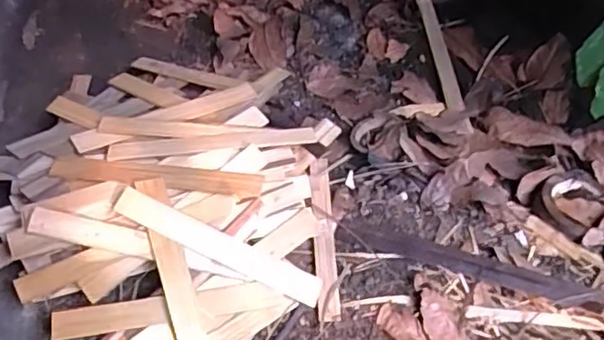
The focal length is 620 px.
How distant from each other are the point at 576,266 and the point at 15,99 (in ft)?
2.48

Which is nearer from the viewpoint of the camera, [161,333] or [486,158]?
[161,333]

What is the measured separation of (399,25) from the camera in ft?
3.17

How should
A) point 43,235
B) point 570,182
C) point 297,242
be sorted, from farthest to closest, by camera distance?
point 570,182, point 297,242, point 43,235

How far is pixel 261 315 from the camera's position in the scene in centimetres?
63.4

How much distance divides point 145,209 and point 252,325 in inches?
6.35

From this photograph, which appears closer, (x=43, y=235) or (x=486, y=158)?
(x=43, y=235)

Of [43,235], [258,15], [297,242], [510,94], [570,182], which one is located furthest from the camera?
[258,15]

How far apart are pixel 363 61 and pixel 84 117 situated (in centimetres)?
41.1

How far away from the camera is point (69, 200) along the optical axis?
0.63 metres

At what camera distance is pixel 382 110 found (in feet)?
2.73

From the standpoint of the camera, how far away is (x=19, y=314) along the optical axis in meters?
0.65

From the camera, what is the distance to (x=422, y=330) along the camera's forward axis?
0.62 metres

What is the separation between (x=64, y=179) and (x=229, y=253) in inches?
7.73

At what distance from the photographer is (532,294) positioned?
65.1 centimetres

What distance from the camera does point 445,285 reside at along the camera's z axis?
2.150 feet

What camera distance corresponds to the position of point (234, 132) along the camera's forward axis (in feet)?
2.27

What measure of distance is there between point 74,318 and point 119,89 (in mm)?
309

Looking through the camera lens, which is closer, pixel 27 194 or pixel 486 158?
pixel 27 194

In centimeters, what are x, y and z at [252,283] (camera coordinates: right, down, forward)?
(-5.1, 11.7, 64.2)

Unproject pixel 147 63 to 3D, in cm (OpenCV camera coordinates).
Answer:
(-22.3, -15.3, 87.3)

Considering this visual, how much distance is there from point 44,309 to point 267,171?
279mm

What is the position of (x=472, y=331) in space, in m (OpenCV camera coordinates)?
(0.167, 0.158, 0.619)
